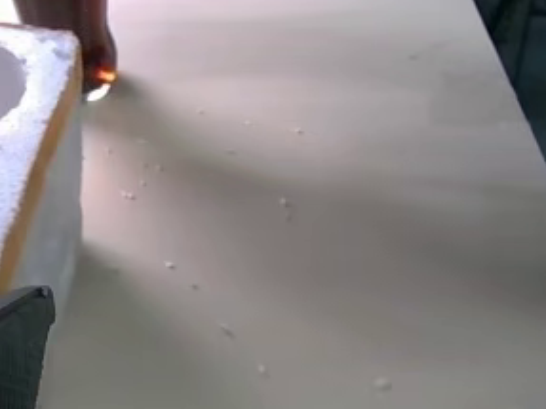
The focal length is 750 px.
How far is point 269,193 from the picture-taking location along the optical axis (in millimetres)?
376

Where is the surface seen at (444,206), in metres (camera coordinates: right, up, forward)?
(0.085, -0.002, 0.380)

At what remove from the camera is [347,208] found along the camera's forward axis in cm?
37.2

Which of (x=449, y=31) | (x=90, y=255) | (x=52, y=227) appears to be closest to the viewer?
(x=52, y=227)

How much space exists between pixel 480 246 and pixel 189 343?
14.9cm

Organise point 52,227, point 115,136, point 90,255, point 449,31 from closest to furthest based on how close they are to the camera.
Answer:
1. point 52,227
2. point 90,255
3. point 115,136
4. point 449,31

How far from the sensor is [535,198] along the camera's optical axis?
39.0cm

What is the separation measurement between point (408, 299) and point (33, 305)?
25.5 cm

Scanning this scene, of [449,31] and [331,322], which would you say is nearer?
[331,322]

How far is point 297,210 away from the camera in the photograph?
36.8 cm

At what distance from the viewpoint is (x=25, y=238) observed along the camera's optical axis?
229 millimetres

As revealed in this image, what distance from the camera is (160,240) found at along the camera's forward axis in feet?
1.124

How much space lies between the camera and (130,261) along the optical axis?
0.331m

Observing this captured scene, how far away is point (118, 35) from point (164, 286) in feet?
0.725

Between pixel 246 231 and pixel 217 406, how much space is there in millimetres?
99

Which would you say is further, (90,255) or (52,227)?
(90,255)

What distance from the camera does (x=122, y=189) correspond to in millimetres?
369

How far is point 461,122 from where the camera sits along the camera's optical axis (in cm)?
43.9

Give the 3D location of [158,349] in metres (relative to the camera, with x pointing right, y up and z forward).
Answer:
(-0.046, -0.058, 0.295)

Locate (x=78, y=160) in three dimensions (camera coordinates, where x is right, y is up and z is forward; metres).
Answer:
(-0.078, 0.017, 0.299)

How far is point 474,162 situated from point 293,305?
0.490 feet

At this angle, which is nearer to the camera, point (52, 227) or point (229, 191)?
point (52, 227)

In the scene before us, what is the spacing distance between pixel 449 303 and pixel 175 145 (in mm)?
164
